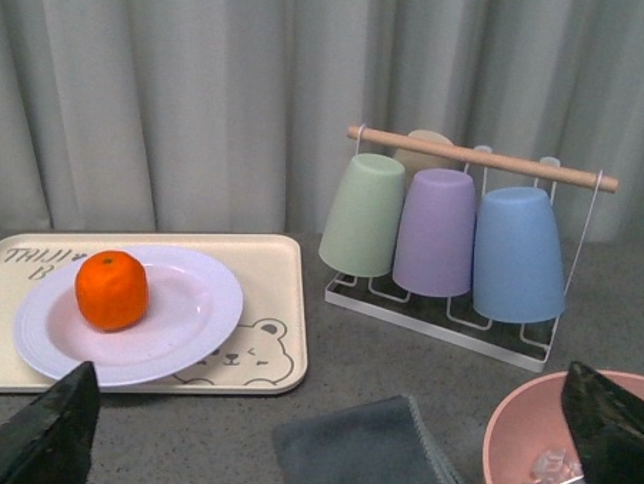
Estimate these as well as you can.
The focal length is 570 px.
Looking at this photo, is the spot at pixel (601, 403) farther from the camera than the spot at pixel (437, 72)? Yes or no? No
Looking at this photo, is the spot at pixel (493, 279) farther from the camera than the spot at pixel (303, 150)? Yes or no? No
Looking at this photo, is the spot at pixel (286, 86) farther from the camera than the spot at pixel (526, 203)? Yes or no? Yes
